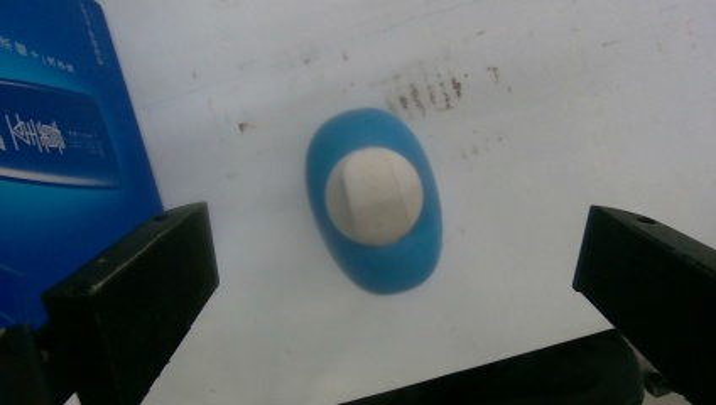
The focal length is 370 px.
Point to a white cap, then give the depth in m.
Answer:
(375, 198), 0.115 m

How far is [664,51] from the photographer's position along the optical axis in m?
0.296

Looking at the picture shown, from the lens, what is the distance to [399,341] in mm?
319

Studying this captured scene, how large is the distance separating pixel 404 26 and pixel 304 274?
0.730 ft

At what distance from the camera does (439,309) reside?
316 millimetres

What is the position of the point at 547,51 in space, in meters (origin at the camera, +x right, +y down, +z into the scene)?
(0.157, -0.123, 0.297)

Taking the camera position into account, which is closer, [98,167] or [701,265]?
[701,265]

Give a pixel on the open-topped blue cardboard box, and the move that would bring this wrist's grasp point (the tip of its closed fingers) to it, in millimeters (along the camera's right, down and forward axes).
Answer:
(58, 152), offset (-185, -35, 99)

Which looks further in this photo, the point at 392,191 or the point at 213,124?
the point at 213,124

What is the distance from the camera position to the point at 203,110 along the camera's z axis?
303mm

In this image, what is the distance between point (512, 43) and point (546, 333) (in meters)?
0.249

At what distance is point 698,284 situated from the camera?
0.203 feet

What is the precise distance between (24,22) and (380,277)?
254mm

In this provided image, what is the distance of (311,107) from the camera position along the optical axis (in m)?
0.303

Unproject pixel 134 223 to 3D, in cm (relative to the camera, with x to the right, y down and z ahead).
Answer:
(-16.1, 1.6, 26.4)

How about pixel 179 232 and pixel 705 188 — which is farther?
pixel 705 188

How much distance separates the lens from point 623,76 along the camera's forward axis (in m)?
0.298

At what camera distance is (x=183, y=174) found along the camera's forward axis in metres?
0.308

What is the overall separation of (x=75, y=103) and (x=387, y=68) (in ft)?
0.731
